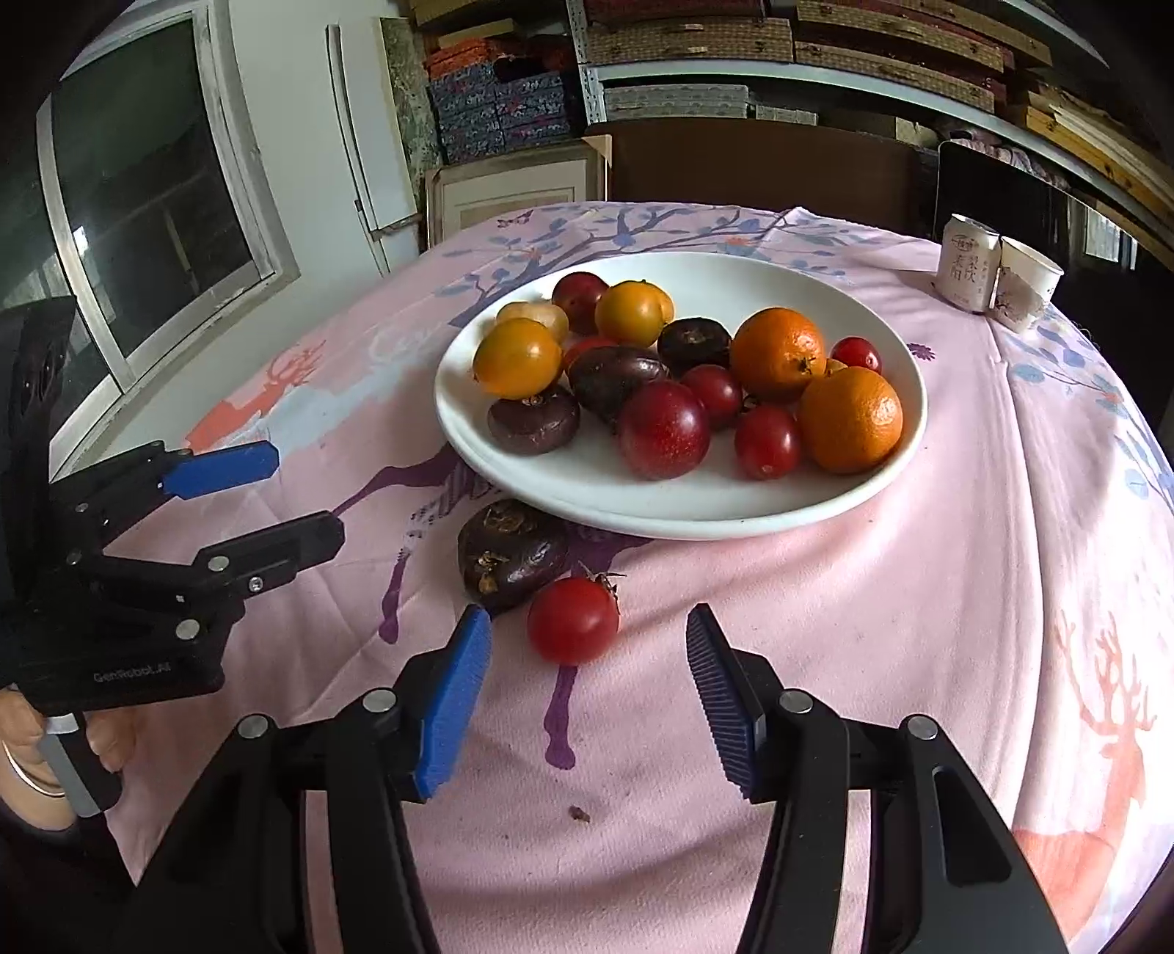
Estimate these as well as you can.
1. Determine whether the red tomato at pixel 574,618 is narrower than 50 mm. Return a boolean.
True
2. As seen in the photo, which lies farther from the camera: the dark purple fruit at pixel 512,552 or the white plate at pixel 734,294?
white plate
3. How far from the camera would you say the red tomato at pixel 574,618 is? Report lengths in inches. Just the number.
5.4
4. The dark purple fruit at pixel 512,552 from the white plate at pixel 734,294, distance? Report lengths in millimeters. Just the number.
243
